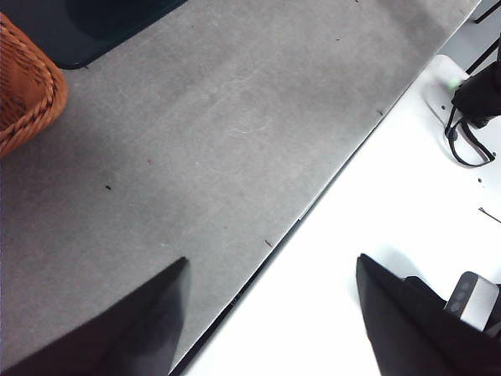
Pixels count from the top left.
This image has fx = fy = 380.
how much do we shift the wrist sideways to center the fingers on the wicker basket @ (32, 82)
Left: 19.5 centimetres.
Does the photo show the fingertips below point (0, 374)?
No.
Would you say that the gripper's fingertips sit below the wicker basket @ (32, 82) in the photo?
Yes.
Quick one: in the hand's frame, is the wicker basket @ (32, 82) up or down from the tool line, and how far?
Up: 3.3 centimetres.
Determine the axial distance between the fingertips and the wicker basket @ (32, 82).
~20.8 centimetres.
